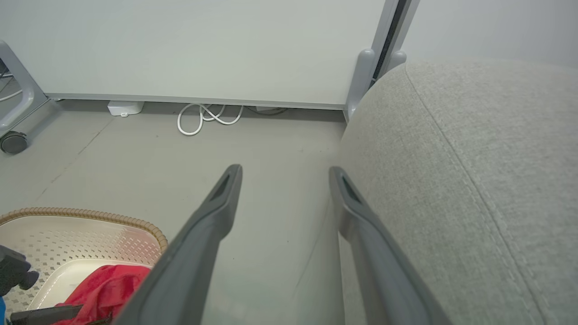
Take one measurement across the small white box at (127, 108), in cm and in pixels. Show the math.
Real size ≈ 9.7 cm
Opposite edges: (108, 108), (141, 109)
Apparent size = √((141 − 108)² + (109 − 108)²) = 33 px
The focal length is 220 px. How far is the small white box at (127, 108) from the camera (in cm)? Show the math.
Distance from the camera = focal length × real size ÷ apparent size = 220 × 9.7 ÷ 33 = 64.7 cm
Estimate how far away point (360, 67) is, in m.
0.565
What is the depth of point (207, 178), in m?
0.549
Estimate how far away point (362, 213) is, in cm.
7.7
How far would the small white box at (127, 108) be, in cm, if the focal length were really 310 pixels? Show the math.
Distance from the camera = focal length × real size ÷ apparent size = 310 × 9.7 ÷ 33 = 91.1 cm
